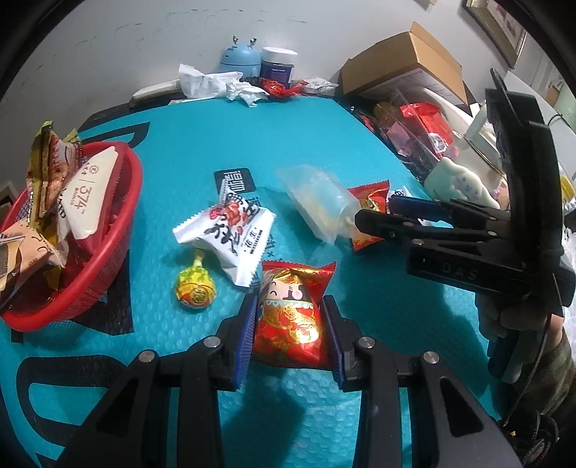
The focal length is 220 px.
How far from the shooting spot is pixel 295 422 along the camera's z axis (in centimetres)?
11.0

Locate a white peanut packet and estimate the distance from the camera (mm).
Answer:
(230, 238), 147 mm

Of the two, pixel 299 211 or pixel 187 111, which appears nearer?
pixel 299 211

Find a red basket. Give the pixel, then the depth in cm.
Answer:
[108,259], 9.2 cm

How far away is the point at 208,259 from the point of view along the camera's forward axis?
162mm

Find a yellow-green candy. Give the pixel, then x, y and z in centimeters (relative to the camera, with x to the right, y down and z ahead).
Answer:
(196, 288), at (-5.5, 2.8, 12.6)

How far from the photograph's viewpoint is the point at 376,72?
12.84 inches

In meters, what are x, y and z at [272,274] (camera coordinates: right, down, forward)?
(-0.008, 0.016, 0.115)

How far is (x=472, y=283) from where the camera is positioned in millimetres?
83

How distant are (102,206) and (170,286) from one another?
77 millimetres

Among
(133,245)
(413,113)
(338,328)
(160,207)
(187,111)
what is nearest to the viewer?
(338,328)

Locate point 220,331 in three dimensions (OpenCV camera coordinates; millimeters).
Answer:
(-28, 38, 87)

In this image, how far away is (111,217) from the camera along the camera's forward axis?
4.19 inches

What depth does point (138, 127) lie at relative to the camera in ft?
0.813

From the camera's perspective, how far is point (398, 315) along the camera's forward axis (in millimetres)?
166

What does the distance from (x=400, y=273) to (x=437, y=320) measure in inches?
2.44

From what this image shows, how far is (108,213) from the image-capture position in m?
0.105

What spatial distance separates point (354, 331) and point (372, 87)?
502 mm

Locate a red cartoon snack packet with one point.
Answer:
[290,317]

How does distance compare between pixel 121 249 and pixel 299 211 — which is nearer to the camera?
pixel 121 249

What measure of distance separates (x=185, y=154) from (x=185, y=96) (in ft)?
0.691
